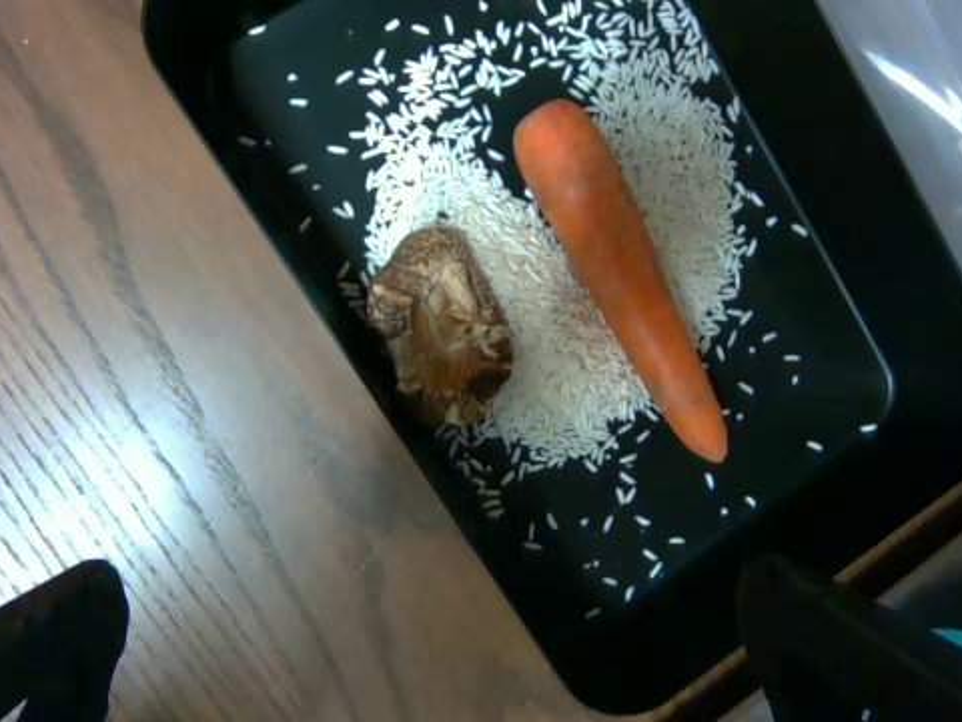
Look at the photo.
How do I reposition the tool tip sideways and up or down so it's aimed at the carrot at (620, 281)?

0.062 m right, 0.001 m up

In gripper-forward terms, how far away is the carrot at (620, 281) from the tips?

about 0.136 m

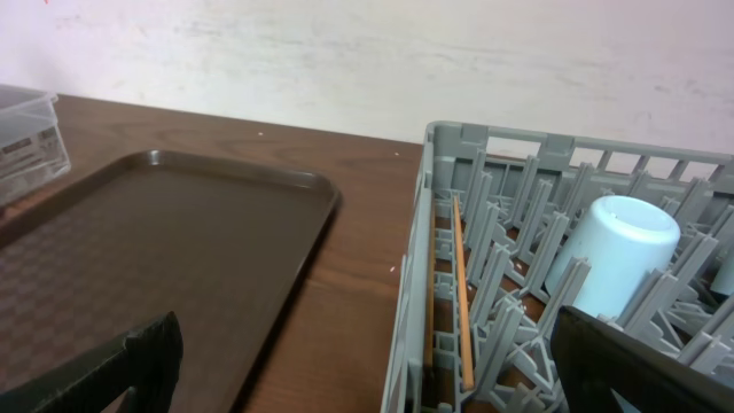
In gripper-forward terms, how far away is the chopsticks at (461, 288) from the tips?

about 0.188 m

